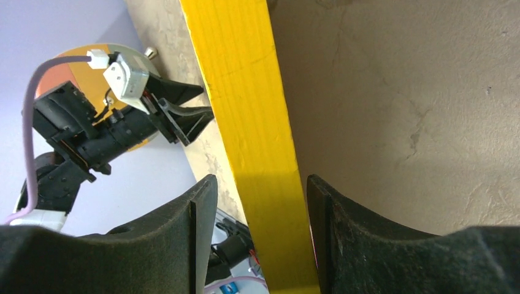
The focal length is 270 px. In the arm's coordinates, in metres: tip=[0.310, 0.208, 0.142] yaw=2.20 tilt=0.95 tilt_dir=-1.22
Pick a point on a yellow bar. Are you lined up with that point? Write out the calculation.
Yellow bar: pixel (230, 22)
Spot straight below the gripper: (393, 110)
Offset right in the image ≈ 0.005 m, ignoring height (the point only appears left of the landing spot because of the viewpoint)
Offset up in the image ≈ 0.084 m
Image right, in the arm's axes = (cos(yaw), sin(yaw)) = (cos(2.20), sin(2.20)) = (-0.589, 0.808)
Image up, in the arm's axes = (-sin(yaw), cos(yaw)) = (-0.808, -0.589)
Move = offset right × image right + offset up × image up = 0.005 × (-0.589, 0.808) + 0.084 × (-0.808, -0.589) = (-0.071, -0.045) m
New position = tip + move = (0.310, 0.208) + (-0.071, -0.045) = (0.239, 0.163) m
Length of the move = √((-0.071)² + (-0.045)²) = 0.084 m
Lined up (within 0.02 m)? 0.084 ≥ 0.02, so no
